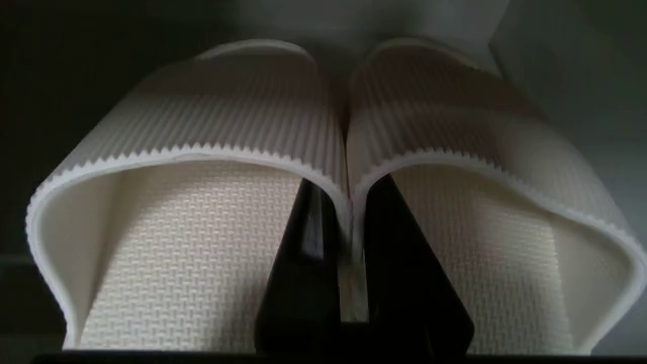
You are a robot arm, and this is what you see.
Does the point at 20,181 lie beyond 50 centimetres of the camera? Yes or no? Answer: no
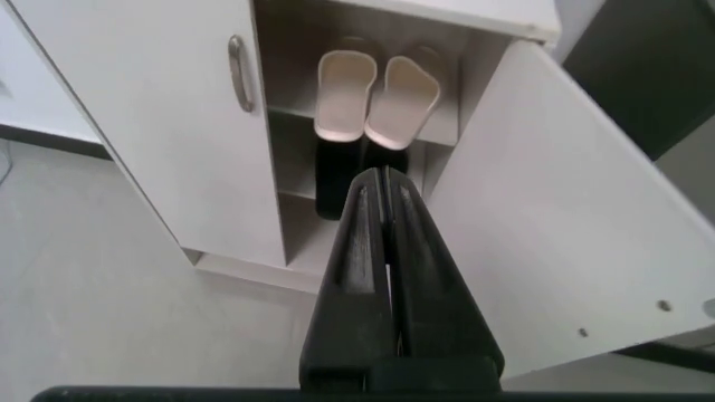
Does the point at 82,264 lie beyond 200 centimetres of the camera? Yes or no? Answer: no
